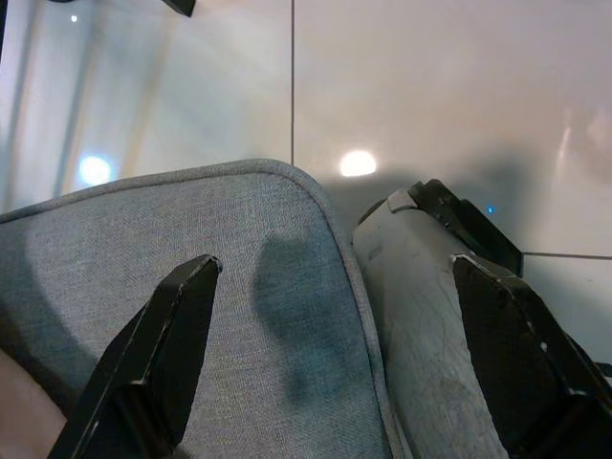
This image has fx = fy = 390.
The camera is separated from the spot at pixel (512, 285) by 85 millimeters.
Along the camera's viewing axis, the spot at pixel (458, 269) is 110 millimeters out.
Depth-wise, of the spot at pixel (239, 392) and the spot at pixel (501, 336), the nearer is the spot at pixel (501, 336).
In terms of distance to the camera, between the spot at pixel (53, 69) and the spot at pixel (290, 243) the larger belongs to the spot at pixel (53, 69).
The photo places the spot at pixel (310, 434) at a depth of 173 millimeters.
